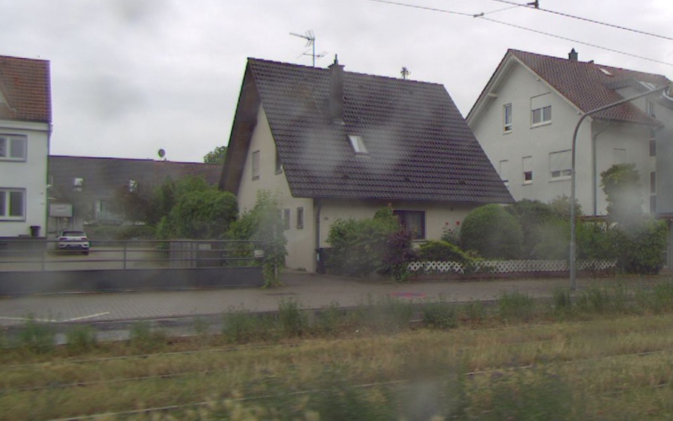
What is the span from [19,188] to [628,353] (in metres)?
39.6

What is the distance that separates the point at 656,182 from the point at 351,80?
51.6ft

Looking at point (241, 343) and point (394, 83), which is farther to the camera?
point (394, 83)

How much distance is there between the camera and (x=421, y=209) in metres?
28.2

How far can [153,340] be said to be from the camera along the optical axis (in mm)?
9902

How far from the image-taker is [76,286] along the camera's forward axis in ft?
62.1

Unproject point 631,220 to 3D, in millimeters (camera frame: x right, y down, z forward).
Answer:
(11690, 359, 26081)

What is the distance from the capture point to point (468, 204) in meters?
29.1

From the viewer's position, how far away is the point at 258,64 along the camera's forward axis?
31249 millimetres

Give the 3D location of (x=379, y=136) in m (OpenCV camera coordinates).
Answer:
(1.95, -3.06, 29.85)

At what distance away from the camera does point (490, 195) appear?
29.0 metres

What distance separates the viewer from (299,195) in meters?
25.6

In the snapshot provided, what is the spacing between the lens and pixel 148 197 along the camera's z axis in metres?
79.1

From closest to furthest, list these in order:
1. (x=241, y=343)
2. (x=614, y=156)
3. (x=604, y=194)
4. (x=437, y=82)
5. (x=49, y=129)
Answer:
(x=241, y=343) < (x=604, y=194) < (x=614, y=156) < (x=437, y=82) < (x=49, y=129)

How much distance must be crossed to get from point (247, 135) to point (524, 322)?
24120mm

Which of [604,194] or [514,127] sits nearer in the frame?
[604,194]

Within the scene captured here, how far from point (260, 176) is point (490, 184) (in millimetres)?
10448

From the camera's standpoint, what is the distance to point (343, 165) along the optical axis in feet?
90.5

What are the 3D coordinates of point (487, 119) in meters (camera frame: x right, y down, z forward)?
(8.86, -5.10, 39.48)

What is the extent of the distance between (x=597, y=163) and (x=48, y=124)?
99.8 feet

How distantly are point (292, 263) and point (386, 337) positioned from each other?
18227mm

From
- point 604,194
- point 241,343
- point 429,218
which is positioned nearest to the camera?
point 241,343

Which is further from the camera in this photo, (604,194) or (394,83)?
(394,83)
